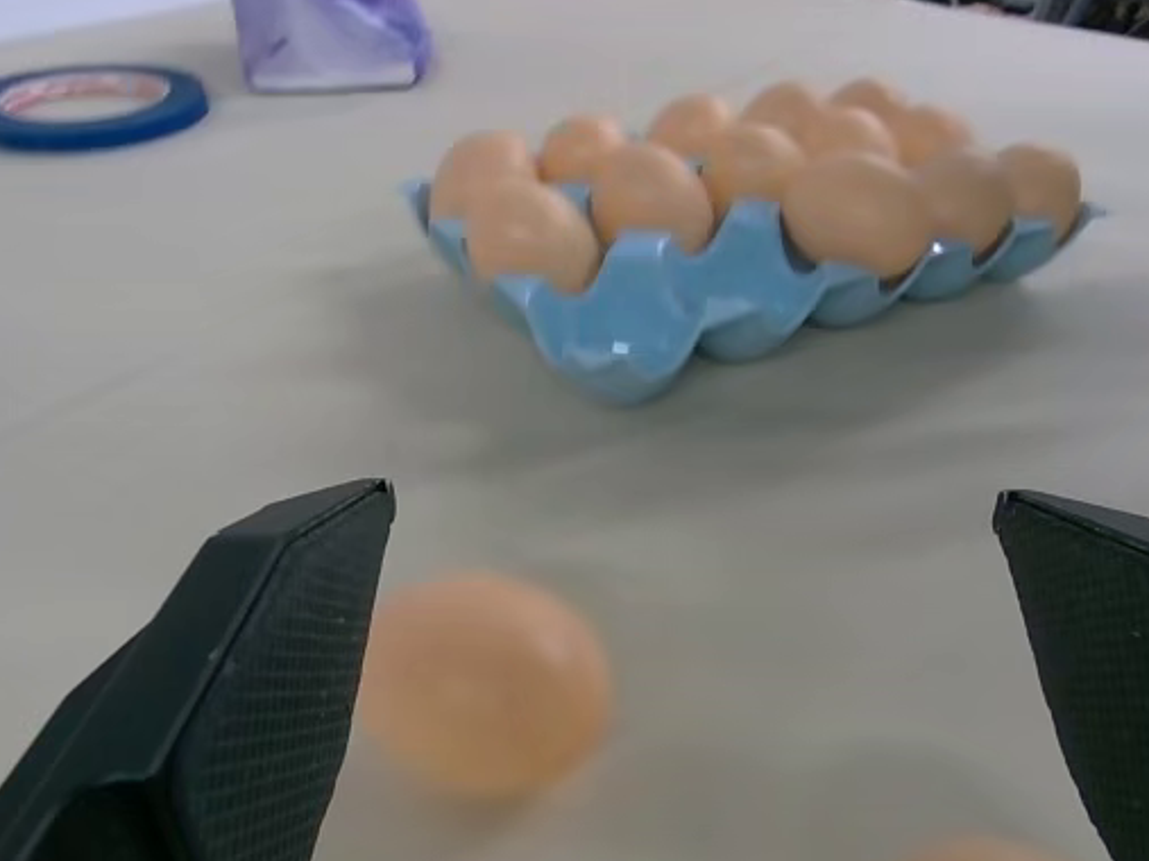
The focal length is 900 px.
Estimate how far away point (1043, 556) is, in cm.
9.3
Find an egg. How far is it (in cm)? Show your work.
Location: (486, 694)
Endpoints: (468, 796), (506, 578)
Span in the image = sqrt((506 - 468)^2 + (796 - 578)^2) = 221 px
Real span ≈ 3.9 cm
Distance = focal length * real span / span in the image = 900 * 3.9 / 221 = 15.9 cm
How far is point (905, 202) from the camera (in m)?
0.28
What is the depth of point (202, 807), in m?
0.06
